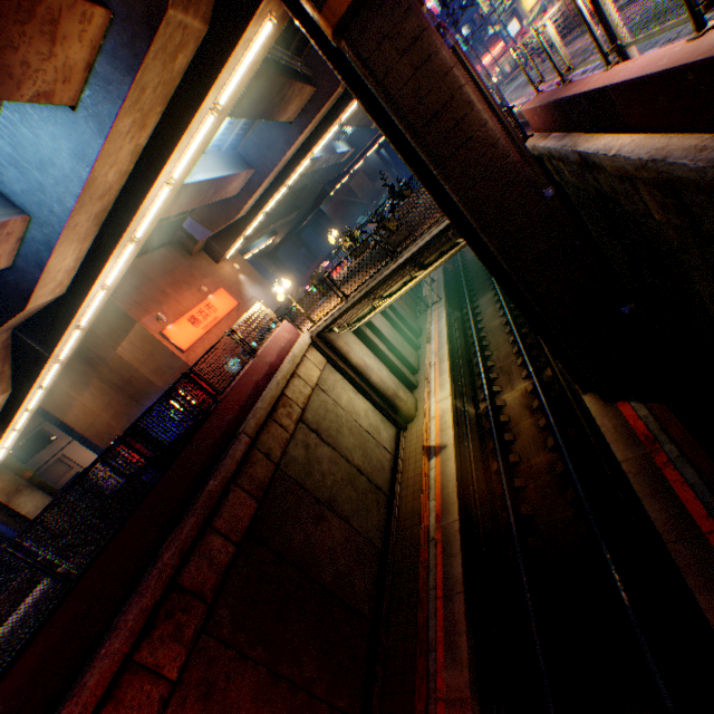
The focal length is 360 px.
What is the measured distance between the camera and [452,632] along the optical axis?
27.6 ft

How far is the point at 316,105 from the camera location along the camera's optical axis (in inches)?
736

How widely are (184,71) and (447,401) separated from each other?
13.6 m

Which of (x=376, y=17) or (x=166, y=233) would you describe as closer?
(x=376, y=17)

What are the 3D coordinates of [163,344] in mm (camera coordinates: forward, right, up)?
(19328, -10479, 695)

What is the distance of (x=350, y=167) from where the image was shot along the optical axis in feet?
165

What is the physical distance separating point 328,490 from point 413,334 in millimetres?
13648

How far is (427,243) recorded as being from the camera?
1220 cm

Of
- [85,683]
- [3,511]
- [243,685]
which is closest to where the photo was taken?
[85,683]

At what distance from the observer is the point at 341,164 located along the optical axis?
48.8m

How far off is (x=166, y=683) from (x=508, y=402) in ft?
43.2

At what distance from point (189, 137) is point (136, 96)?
5.35 feet

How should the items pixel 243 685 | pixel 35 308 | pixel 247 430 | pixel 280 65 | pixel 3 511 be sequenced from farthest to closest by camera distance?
pixel 3 511, pixel 280 65, pixel 35 308, pixel 247 430, pixel 243 685

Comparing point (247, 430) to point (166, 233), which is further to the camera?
point (166, 233)

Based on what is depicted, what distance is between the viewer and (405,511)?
12.4 metres

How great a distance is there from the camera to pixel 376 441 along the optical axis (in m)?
14.4

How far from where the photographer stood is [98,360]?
20891mm

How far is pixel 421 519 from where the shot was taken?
456 inches

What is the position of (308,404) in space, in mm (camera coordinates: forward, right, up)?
(12562, -1708, -1668)

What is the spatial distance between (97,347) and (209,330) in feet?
19.8

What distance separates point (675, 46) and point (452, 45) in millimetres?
4931

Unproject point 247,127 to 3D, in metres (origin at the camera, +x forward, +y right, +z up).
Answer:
(19.50, -6.00, 12.52)

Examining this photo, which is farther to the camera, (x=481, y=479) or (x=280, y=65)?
(x=280, y=65)
